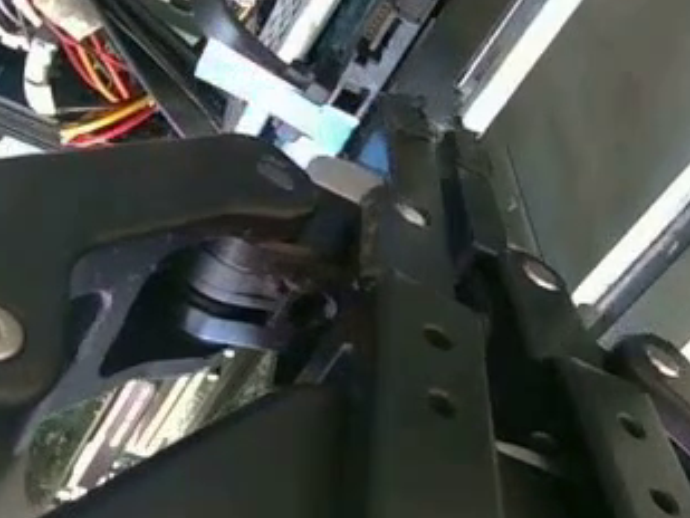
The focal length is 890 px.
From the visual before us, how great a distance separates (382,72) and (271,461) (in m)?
0.11

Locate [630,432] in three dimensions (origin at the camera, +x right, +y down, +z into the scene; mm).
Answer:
(30, 18, 93)

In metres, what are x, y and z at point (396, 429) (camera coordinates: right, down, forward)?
(0.004, 0.015, 0.077)

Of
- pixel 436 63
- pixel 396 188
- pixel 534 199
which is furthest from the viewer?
pixel 534 199

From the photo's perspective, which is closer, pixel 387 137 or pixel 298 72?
pixel 387 137

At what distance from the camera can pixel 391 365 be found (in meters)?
0.09

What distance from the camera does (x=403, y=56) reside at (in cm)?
17.3

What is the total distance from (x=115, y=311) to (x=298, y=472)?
3.2 cm

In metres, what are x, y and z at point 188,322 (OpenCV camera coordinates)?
(-0.020, 0.008, 0.114)

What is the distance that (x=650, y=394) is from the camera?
0.11 metres

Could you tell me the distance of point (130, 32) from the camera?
0.25 meters

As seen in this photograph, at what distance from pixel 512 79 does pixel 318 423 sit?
0.354 ft

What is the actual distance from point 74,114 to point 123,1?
0.04 metres

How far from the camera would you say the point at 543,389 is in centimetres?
10.4

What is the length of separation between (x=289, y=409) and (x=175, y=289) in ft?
0.10

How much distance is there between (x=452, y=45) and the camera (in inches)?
6.74

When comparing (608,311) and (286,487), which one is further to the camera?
(608,311)

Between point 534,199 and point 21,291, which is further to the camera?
point 534,199

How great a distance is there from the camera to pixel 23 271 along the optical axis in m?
0.08

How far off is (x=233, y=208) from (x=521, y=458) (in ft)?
0.14

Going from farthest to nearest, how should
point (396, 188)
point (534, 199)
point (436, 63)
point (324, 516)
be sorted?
1. point (534, 199)
2. point (436, 63)
3. point (396, 188)
4. point (324, 516)

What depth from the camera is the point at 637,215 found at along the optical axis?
0.18 meters

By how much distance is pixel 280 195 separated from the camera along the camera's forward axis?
0.11m
